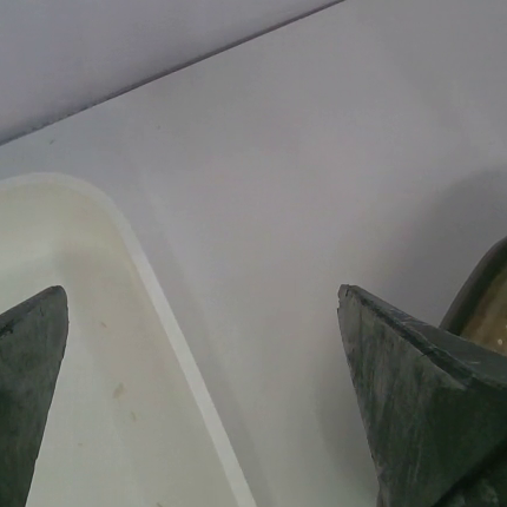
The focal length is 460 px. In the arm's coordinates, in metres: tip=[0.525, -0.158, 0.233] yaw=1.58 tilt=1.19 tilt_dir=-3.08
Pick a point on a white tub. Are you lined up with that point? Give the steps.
White tub: pixel (136, 449)
Where the gripper would land if lowered vertically: (245, 349)
Error right in the image ≈ -0.083 m
Error up in the image ≈ -0.071 m
Image right, in the arm's axes = (cos(yaw), sin(yaw)) = (cos(1.58), sin(1.58)) = (-0.009, 1.000)
Image up, in the arm's axes = (-sin(yaw), cos(yaw)) = (-1.000, -0.009)
Move = error right * image right + error up * image up = -0.083 * (-0.009, 1.000) + (-0.071) * (-1.000, -0.009) = (0.072, -0.082) m
New position = tip + move = (0.525, -0.158) + (0.072, -0.082) = (0.597, -0.240) m
Distance to move = sqrt(0.072^2 + (-0.082)^2) = 0.109 m
Lined up (within 0.02 m)? 0.109 >= 0.02, so no
